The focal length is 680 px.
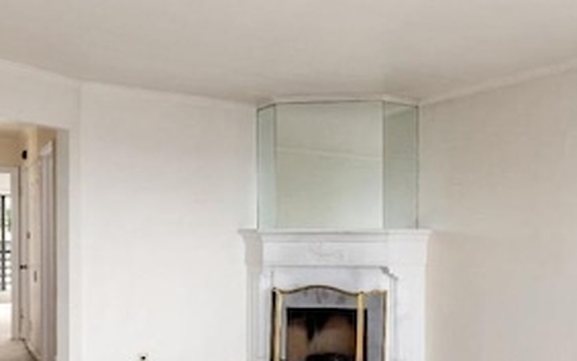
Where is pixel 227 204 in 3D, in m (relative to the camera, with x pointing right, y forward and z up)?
(-0.47, 5.67, -0.21)

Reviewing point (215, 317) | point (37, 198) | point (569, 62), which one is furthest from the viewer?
point (37, 198)

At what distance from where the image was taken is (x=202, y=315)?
5.53 m

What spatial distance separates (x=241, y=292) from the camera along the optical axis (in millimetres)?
5703

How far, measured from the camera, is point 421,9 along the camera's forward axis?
3.20 m

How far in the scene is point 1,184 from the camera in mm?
12140

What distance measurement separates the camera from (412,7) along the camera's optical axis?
3181 millimetres

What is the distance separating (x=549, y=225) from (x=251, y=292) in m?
2.58

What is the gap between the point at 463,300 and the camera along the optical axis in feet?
15.9

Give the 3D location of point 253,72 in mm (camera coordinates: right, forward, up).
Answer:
(-201, 4654, 701)

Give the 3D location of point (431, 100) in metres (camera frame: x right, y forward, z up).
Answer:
(1.12, 5.24, 0.62)

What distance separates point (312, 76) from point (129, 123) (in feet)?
4.86

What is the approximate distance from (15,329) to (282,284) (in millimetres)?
4053

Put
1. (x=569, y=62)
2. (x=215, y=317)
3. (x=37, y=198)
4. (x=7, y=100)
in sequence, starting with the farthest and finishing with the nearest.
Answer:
(x=37, y=198), (x=215, y=317), (x=7, y=100), (x=569, y=62)

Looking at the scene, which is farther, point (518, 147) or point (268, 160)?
point (268, 160)

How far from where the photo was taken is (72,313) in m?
5.07

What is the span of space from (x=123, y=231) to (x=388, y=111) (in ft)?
7.20

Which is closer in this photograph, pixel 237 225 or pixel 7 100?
pixel 7 100

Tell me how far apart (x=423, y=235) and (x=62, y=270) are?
8.63ft

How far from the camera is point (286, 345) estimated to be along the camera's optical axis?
17.9 feet

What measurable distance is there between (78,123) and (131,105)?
1.31ft

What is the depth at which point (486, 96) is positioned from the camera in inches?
186
